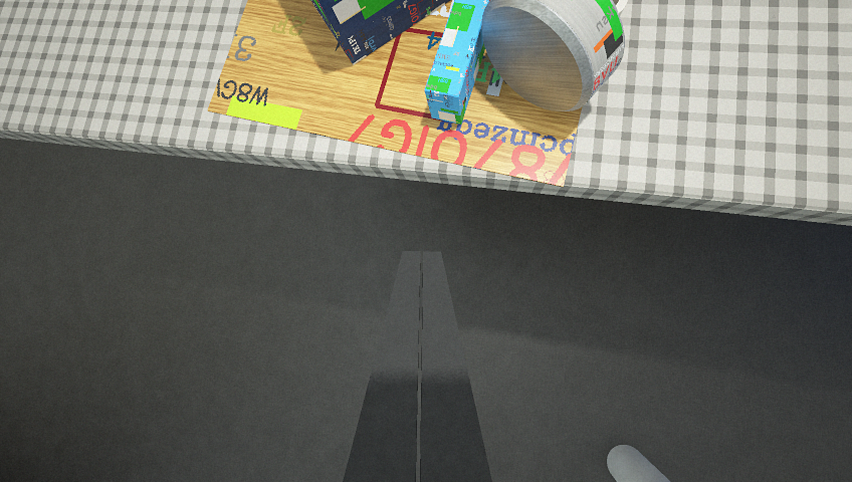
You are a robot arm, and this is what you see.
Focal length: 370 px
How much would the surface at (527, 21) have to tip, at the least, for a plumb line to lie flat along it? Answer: 0 deg
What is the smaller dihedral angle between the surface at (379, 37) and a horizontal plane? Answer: 90 deg
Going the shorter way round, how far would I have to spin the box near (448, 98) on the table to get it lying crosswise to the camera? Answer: 72 deg
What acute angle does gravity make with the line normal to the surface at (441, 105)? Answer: 90 deg
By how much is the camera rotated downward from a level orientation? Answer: 78 deg
